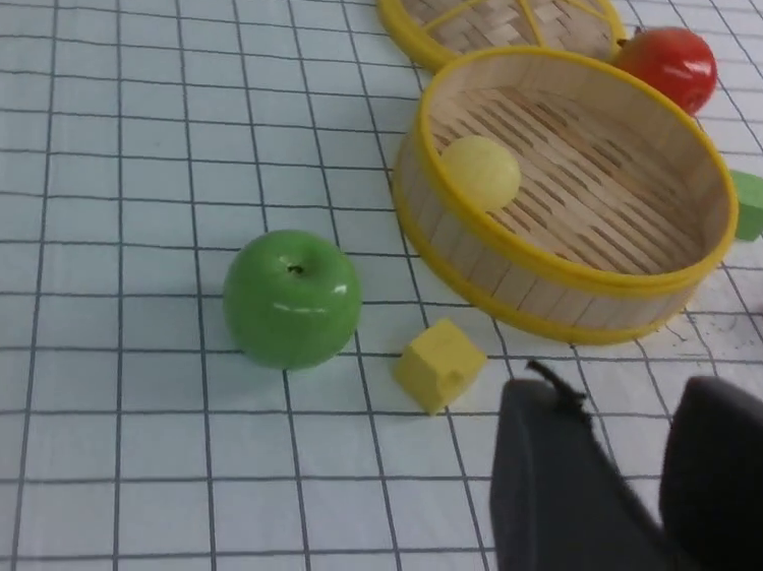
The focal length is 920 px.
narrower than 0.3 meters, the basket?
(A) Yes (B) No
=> (A) Yes
